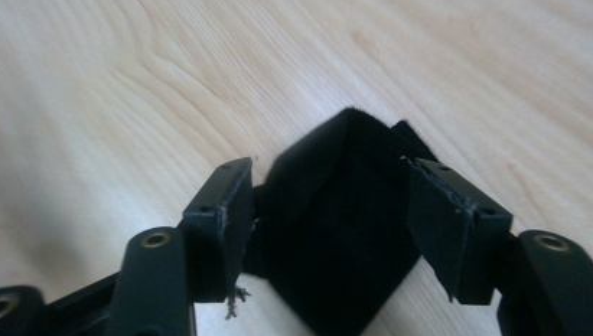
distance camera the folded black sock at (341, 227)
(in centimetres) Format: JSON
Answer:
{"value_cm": 13.7}
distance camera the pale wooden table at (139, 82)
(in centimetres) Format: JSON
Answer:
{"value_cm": 19.3}
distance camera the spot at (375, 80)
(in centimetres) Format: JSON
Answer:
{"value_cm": 18.2}
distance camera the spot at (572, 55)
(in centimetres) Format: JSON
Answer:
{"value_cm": 18.0}
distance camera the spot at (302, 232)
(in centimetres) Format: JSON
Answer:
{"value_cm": 13.8}
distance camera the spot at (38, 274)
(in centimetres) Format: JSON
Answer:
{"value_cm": 15.0}
